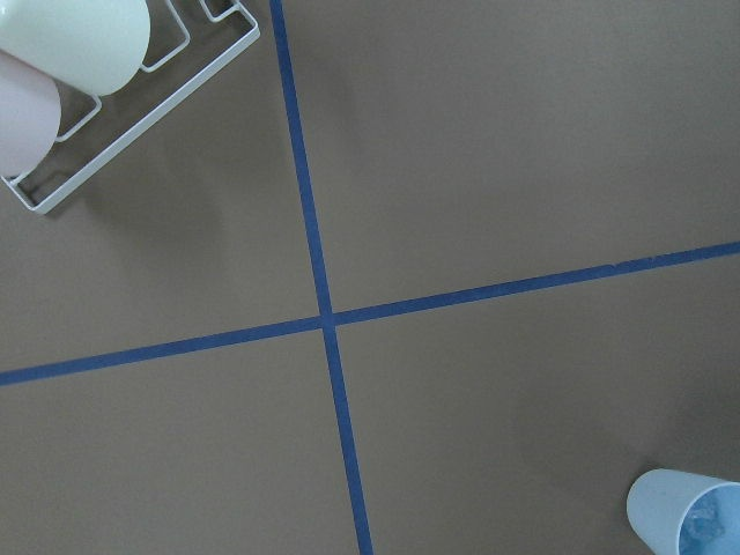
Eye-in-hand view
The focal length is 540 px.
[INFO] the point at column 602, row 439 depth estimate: 0.432 m
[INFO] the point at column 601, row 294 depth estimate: 0.447 m
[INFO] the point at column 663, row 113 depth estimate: 0.473 m
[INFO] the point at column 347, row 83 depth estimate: 0.455 m
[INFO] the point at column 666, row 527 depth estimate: 0.360 m
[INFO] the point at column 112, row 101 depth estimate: 0.435 m
